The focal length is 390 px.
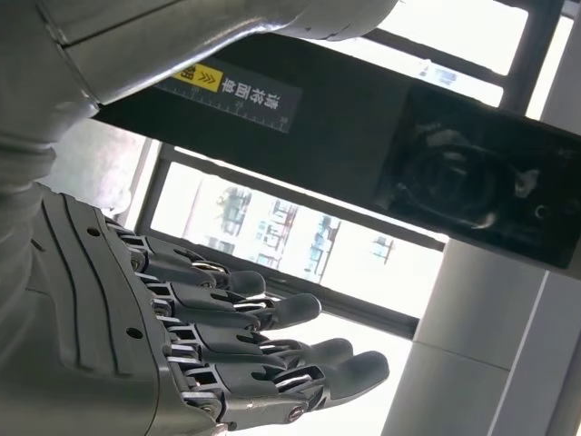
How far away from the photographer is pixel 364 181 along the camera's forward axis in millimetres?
428

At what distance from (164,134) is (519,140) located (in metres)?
0.390

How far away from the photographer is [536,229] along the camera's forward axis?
0.442 m

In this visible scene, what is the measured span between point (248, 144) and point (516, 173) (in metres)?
0.302

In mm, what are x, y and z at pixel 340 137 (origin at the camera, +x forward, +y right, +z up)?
(420, 55, 87)

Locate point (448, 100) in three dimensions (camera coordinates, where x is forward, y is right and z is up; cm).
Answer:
(42.0, 17.2, 12.8)

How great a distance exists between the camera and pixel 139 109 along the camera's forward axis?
1.342ft

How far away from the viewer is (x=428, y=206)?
43.5 centimetres

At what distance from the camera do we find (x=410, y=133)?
0.423 metres

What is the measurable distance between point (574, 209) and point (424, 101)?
21.9 centimetres

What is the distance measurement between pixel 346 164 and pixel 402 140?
6.7cm

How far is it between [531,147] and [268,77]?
303mm

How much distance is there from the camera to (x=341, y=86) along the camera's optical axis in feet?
1.357

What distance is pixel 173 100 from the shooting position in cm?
40.9

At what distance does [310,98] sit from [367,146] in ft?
0.260

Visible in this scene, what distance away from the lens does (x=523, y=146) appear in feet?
1.408

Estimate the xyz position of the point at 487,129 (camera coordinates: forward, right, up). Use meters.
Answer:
(0.426, 0.219, 0.098)

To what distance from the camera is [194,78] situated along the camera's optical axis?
40.7 cm
